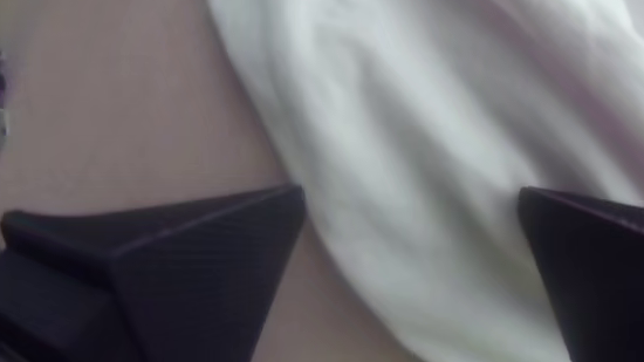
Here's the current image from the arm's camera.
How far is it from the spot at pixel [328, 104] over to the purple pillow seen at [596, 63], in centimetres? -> I don't see any purple pillow in this image.
Locate the cloth and estimate the distance from the camera (centimetres). -> [416, 108], 13.0 cm
Give me the range from the camera to the spot at pixel [433, 111]. Give it in centimetres. -> 12.8 cm
